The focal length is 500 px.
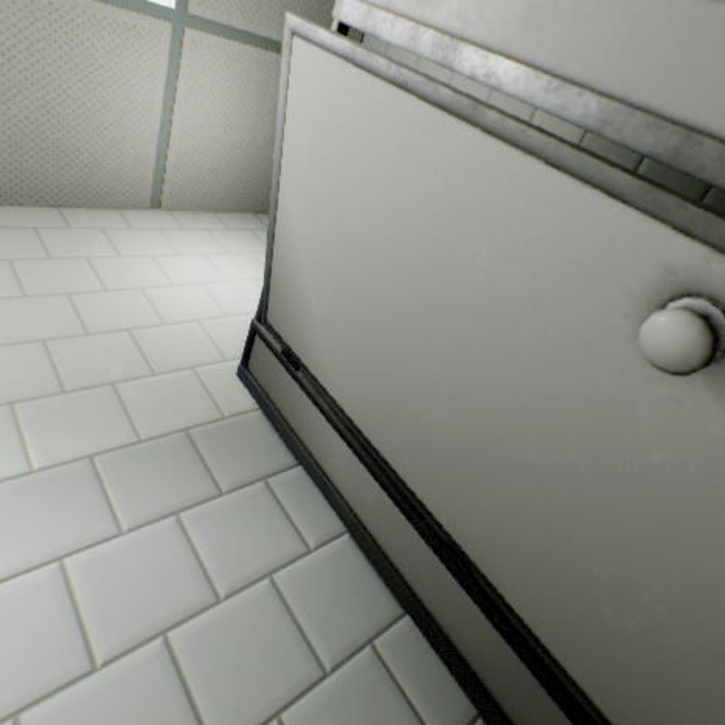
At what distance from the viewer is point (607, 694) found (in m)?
0.89

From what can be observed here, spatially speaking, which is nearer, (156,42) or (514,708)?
(514,708)

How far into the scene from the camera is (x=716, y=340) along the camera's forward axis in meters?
0.55

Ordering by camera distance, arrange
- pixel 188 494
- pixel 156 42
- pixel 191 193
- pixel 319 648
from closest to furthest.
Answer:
pixel 319 648
pixel 188 494
pixel 156 42
pixel 191 193

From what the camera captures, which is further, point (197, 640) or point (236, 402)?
point (236, 402)

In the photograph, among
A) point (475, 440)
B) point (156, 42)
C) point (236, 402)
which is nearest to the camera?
point (475, 440)

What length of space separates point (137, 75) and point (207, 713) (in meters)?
2.27

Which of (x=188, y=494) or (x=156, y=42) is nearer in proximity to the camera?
(x=188, y=494)

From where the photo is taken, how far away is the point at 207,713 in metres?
1.03

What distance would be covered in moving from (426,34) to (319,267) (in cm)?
55

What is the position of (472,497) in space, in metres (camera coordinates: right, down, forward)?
(0.22, 0.26, 1.01)

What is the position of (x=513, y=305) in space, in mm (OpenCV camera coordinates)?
(241, -95, 775)

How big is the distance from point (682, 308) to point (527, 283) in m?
0.22

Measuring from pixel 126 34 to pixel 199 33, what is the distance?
31 centimetres

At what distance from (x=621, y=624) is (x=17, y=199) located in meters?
2.56

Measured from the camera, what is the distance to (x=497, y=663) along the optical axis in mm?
1072

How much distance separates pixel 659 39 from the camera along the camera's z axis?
63 centimetres

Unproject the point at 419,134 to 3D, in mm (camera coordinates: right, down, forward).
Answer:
(99, -392, 808)

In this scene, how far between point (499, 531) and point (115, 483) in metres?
0.95

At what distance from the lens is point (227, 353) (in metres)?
1.84

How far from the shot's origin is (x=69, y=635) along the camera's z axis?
105cm

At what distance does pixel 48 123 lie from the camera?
78.9 inches

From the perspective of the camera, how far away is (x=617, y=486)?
74 centimetres
